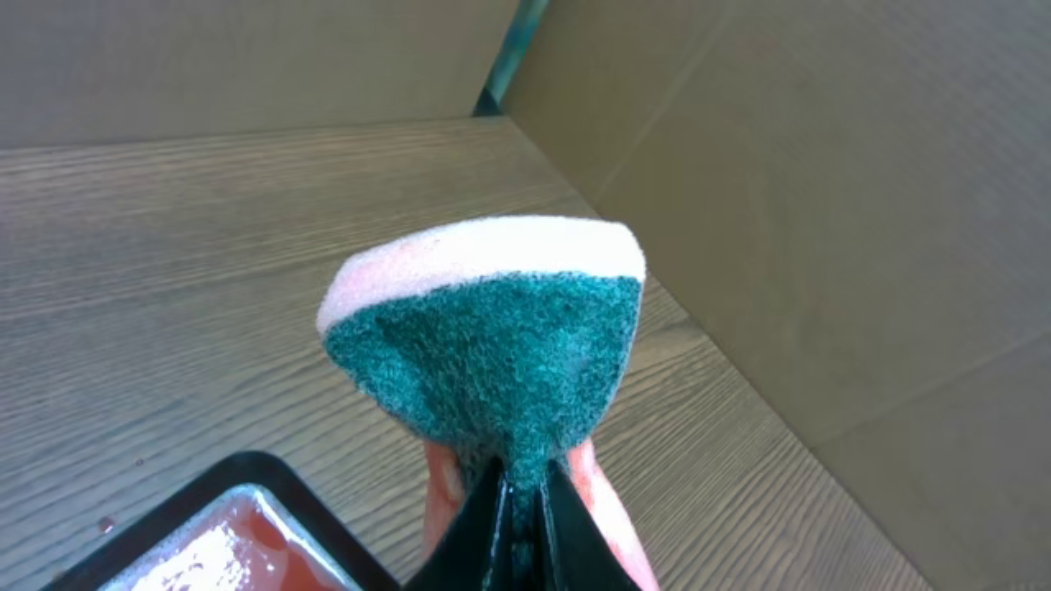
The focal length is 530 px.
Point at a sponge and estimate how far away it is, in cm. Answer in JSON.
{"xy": [480, 312], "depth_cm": 8.1}
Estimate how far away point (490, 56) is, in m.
0.65
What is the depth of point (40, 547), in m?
0.27
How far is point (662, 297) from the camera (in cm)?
63.3
